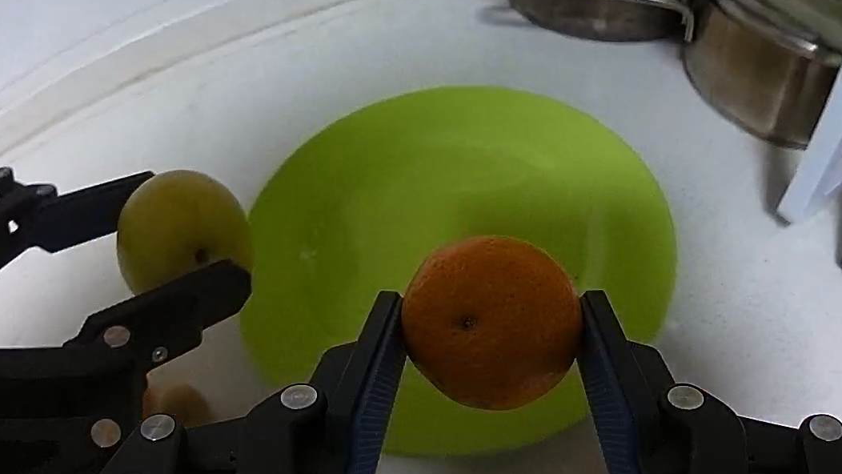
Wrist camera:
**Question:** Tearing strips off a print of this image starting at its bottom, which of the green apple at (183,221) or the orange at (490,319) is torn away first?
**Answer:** the orange

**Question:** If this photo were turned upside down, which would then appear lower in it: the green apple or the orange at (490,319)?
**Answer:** the green apple

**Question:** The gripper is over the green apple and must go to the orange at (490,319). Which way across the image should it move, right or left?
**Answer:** right

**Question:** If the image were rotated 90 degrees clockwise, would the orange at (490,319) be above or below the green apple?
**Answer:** below

